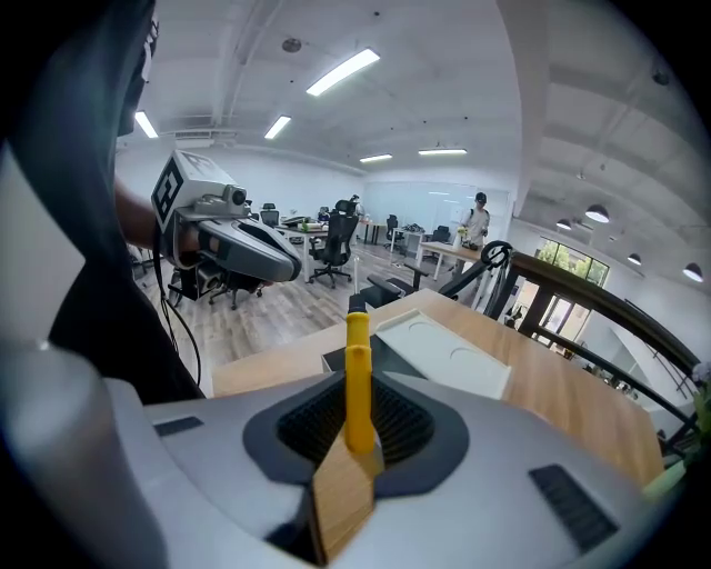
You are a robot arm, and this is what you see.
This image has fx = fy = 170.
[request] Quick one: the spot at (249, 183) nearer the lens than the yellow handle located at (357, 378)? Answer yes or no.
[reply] No
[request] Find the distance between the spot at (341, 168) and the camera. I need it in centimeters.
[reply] 514.5
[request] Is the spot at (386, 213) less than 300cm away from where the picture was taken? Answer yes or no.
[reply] No
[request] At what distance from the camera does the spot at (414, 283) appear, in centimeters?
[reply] 149.9
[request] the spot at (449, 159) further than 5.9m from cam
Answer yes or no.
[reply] No
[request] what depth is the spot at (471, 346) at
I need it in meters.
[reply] 0.292
